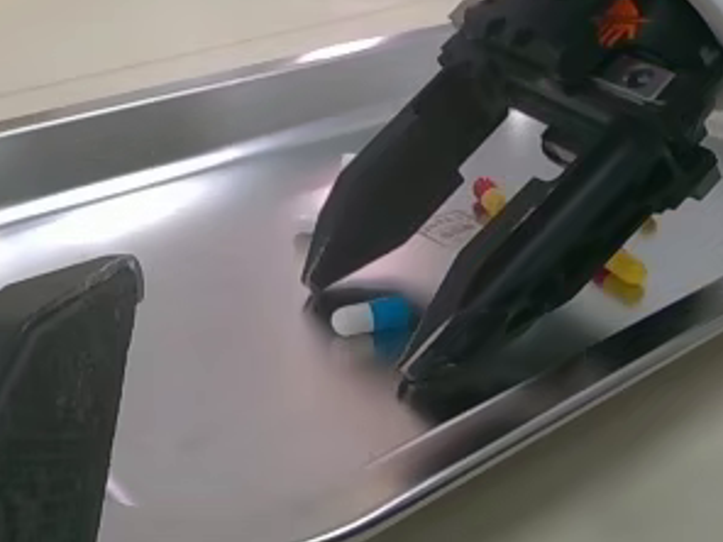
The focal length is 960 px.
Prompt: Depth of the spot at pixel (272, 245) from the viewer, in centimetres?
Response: 28.2 centimetres

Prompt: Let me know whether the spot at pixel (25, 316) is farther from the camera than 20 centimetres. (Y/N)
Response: N

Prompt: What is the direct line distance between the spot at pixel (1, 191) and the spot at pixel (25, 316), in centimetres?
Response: 23.6 centimetres

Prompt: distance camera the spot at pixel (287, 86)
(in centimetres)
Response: 34.8 centimetres

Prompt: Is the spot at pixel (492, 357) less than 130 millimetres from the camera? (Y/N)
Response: N

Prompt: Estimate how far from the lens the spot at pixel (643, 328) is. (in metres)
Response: 0.201 metres

